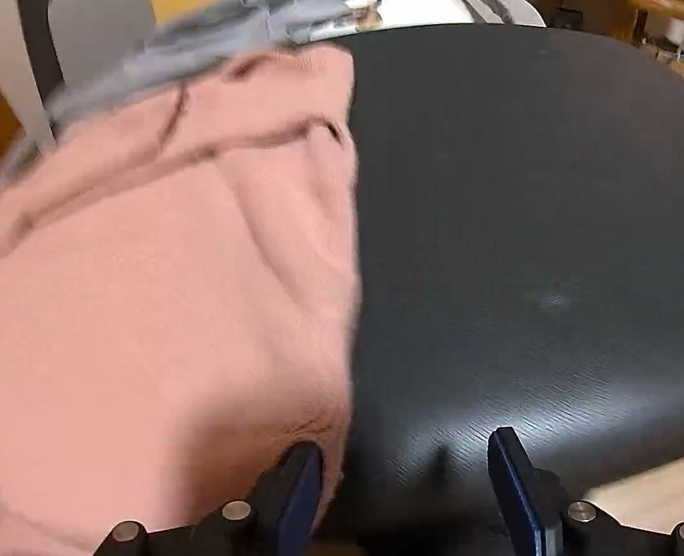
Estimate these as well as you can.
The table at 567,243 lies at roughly 8.1 in from the camera.
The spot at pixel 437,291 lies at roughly 8.1 in from the camera.
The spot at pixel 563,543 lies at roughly 2.3 in from the camera.
